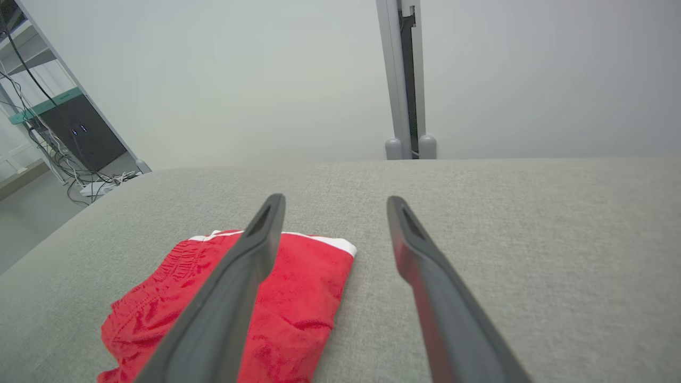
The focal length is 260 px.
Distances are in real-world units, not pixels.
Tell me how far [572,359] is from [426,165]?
9.02 inches

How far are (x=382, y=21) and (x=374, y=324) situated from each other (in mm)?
511

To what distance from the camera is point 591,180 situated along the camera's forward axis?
0.237m

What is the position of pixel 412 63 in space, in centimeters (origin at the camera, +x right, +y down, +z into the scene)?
(15.1, -25.1, 52.6)

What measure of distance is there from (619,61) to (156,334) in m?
0.699

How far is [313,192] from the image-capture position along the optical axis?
32.1 centimetres

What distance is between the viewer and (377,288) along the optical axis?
19.4 centimetres

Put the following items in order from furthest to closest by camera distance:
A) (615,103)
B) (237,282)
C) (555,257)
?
(615,103), (555,257), (237,282)

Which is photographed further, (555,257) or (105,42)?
(105,42)

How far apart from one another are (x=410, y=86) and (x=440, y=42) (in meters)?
0.102

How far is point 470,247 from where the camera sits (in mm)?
204

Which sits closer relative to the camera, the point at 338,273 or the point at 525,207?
the point at 338,273

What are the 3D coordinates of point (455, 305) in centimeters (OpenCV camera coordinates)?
(3.0, 3.0, 6.5)

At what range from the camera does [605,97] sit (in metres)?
0.442

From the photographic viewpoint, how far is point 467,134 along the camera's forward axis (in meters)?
0.565

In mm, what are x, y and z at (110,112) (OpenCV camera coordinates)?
(-759, -249, 844)

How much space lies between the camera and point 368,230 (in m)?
0.244

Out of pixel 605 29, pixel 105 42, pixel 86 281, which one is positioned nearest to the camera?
pixel 86 281

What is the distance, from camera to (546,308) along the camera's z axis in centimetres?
15.5

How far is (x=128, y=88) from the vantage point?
75.7 cm

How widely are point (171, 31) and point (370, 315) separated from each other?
759mm

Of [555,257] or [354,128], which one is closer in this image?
[555,257]

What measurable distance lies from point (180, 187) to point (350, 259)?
14.23 inches
